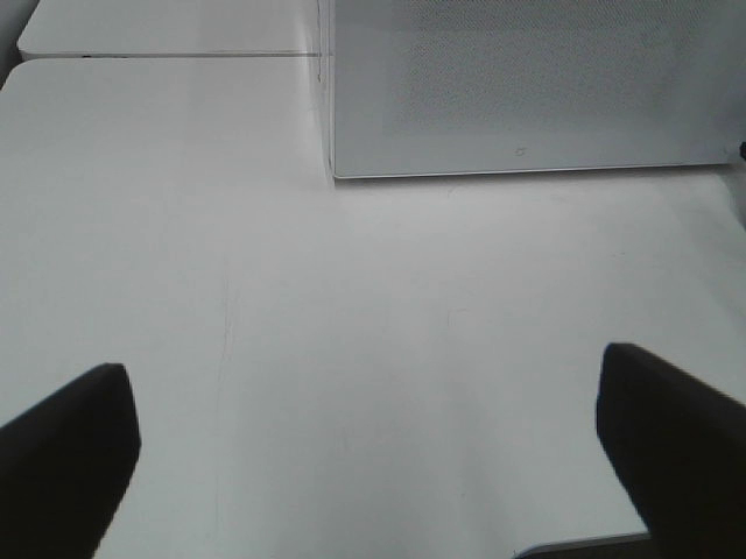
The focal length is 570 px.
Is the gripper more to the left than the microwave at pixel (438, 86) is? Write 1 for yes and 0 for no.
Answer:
1
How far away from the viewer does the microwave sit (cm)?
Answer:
47.0
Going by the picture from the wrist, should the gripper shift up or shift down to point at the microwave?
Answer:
up
